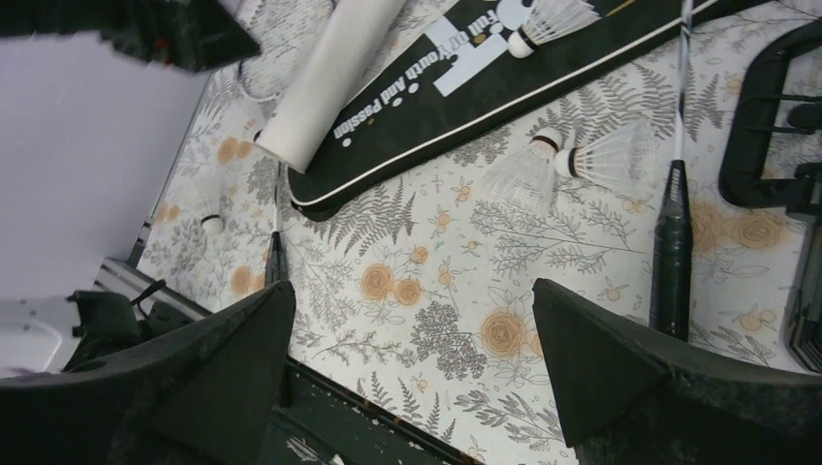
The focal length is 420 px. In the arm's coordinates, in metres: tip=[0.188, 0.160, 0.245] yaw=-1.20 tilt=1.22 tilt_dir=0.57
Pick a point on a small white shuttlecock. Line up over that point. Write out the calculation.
Small white shuttlecock: at (617, 162)
Spot straight below the gripper: (554, 332)
Offset right in the picture ≈ 0.068 m
Offset up in the picture ≈ 0.127 m
Picture right, in the arm's axes = (cos(yaw), sin(yaw)) = (cos(-1.20), sin(-1.20)) = (0.362, -0.932)
Picture up, in the arm's axes = (-sin(yaw), cos(yaw)) = (0.932, 0.362)
Move = offset right × picture right + offset up × picture up = 0.068 × (0.362, -0.932) + 0.127 × (0.932, 0.362) = (0.143, -0.017) m
Target = tip + move = (0.188, 0.160) + (0.143, -0.017) = (0.331, 0.143) m
Distance to move = √(0.143² + (-0.017)²) = 0.144 m
Already lined up (within 0.02 m)? 0.144 ≥ 0.02, so no
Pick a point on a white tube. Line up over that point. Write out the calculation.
White tube: at (315, 97)
Spot straight below the gripper: (554, 332)
Offset right in the picture ≈ -0.221 m
Offset up in the picture ≈ 0.262 m
Picture right, in the arm's axes = (cos(yaw), sin(yaw)) = (cos(-1.20), sin(-1.20)) = (0.362, -0.932)
Picture up, in the arm's axes = (-sin(yaw), cos(yaw)) = (0.932, 0.362)
Move = offset right × picture right + offset up × picture up = -0.221 × (0.362, -0.932) + 0.262 × (0.932, 0.362) = (0.164, 0.301) m
Target = tip + move = (0.188, 0.160) + (0.164, 0.301) = (0.352, 0.461) m
Distance to move = √(0.164² + 0.301²) = 0.343 m
Already lined up (within 0.02 m)? 0.343 ≥ 0.02, so no
